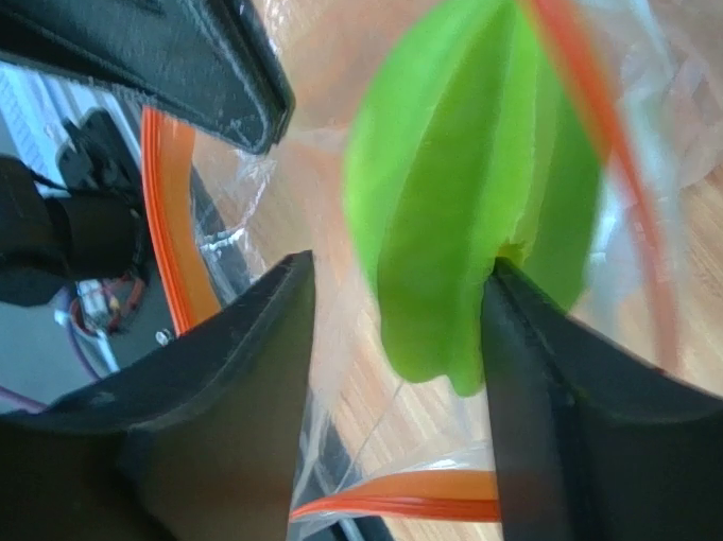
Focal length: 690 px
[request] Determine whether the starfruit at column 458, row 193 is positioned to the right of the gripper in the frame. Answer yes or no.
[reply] Yes.
